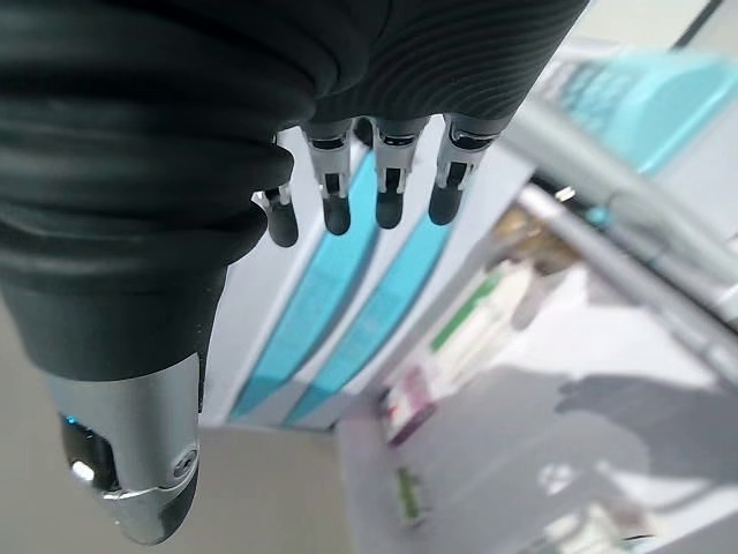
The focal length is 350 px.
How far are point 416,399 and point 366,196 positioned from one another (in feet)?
1.214

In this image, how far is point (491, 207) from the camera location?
33.2cm

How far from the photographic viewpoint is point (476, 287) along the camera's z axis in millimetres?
396

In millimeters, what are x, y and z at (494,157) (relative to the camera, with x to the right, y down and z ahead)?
(112, -107, 304)

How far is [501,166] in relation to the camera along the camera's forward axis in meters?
0.310

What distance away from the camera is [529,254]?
37.2cm

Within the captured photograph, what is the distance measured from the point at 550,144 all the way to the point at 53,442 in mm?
800

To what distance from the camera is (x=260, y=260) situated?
35.9 centimetres

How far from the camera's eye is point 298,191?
1.026 feet

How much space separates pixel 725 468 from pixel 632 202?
0.236 m

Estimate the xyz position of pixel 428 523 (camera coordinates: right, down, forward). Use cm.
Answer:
(8.8, 32.9, 48.5)

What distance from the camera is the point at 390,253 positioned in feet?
1.162

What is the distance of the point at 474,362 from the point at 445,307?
12.7 cm

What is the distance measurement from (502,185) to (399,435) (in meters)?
0.425

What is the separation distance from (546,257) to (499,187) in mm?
109

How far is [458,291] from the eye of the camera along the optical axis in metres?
0.397

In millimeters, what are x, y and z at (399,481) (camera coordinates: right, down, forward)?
(52, 293, 523)

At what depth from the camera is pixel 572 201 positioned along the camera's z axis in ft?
1.124
